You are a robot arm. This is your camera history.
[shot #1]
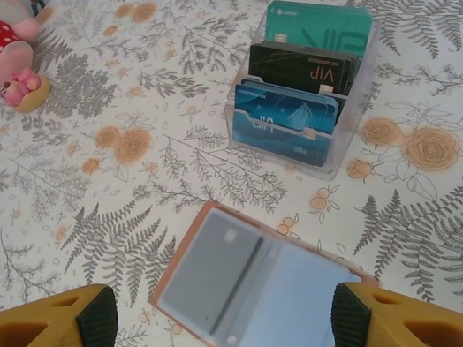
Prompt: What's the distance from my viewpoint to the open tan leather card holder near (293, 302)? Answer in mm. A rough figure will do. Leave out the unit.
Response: 258

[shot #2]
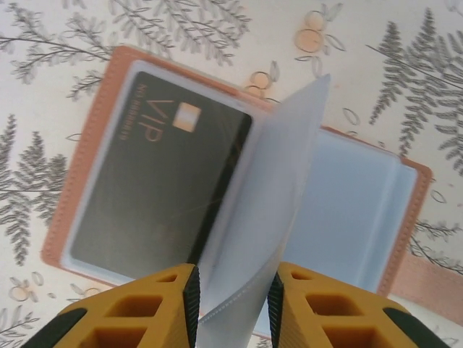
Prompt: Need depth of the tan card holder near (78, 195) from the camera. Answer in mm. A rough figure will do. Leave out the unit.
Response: 125

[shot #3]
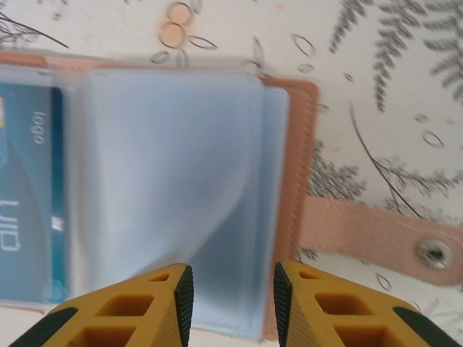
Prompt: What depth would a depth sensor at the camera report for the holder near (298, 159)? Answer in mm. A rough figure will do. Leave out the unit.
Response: 106

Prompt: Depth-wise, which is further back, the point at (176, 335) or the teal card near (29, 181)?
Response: teal card near (29, 181)

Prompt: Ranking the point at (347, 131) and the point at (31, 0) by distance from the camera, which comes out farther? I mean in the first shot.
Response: point at (31, 0)

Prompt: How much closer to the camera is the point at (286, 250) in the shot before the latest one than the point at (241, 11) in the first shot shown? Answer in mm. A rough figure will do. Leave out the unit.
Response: 296

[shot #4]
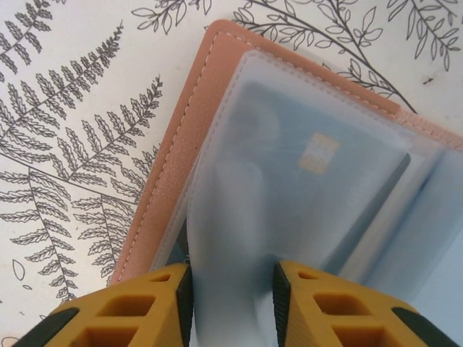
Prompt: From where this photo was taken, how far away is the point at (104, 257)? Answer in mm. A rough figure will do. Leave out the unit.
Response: 100

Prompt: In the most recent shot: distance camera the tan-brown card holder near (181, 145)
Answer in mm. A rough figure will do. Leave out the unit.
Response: 88

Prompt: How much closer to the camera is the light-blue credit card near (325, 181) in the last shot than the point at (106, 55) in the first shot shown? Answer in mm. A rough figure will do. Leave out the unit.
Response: 390

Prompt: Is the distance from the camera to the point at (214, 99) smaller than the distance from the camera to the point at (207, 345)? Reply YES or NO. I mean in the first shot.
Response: NO.

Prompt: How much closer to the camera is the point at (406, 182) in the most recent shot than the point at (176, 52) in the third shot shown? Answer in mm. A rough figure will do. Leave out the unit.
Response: 23

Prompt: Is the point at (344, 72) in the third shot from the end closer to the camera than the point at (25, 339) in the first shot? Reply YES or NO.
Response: NO.

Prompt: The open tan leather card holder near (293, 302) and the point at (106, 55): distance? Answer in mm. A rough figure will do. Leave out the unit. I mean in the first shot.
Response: 402

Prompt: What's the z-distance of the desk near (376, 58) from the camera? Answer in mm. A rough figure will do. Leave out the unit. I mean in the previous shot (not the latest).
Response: 103

